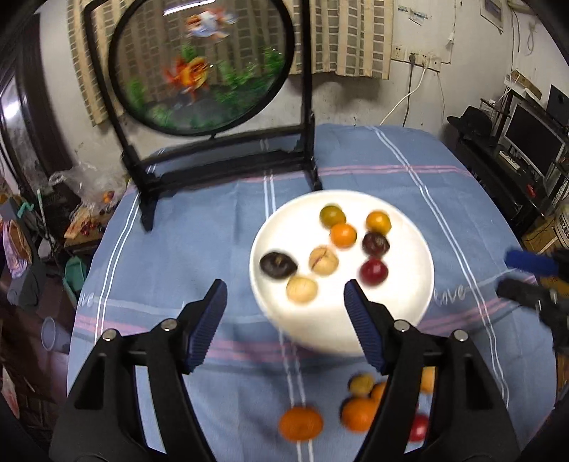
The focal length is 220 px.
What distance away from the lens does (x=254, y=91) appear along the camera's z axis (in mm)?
301

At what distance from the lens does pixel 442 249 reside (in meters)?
0.29

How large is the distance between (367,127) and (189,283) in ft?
1.86

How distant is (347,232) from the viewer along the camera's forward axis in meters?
0.30

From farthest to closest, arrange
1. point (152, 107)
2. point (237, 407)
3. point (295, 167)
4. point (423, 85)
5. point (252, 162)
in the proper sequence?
point (423, 85) > point (295, 167) > point (252, 162) > point (152, 107) > point (237, 407)

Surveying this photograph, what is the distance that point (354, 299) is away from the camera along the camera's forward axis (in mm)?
102

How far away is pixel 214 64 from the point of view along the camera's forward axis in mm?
252

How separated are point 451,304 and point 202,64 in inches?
20.39

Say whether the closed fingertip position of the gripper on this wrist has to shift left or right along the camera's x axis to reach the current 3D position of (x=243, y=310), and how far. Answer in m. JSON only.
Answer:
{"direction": "left", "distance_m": 0.052}

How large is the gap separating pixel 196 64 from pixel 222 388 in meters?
0.44

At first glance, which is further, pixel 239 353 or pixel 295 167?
pixel 295 167

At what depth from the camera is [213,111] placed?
1.025 ft

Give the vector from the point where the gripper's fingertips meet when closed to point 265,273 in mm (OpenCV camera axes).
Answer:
(-24, 28, 146)

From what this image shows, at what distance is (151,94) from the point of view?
0.26 meters

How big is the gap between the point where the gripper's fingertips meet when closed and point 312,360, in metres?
0.16

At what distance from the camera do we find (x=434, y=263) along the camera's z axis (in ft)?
0.93

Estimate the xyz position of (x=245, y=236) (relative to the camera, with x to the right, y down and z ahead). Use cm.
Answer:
(-6.1, 1.8, 34.0)

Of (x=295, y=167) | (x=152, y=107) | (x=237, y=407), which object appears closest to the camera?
(x=237, y=407)

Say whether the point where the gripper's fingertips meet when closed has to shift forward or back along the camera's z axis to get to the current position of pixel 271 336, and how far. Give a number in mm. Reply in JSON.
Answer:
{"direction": "forward", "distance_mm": 111}

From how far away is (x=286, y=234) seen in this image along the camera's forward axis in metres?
0.33

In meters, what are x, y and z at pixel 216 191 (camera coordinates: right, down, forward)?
(-0.135, -0.068, 0.418)

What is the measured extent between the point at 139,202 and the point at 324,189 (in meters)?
0.36

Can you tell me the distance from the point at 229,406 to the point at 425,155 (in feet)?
2.07

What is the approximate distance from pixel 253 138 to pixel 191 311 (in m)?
0.34

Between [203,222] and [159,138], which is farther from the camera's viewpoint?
[159,138]

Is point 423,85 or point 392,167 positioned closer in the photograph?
point 392,167

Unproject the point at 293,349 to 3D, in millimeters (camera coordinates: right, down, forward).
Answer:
(11, 147, 229)
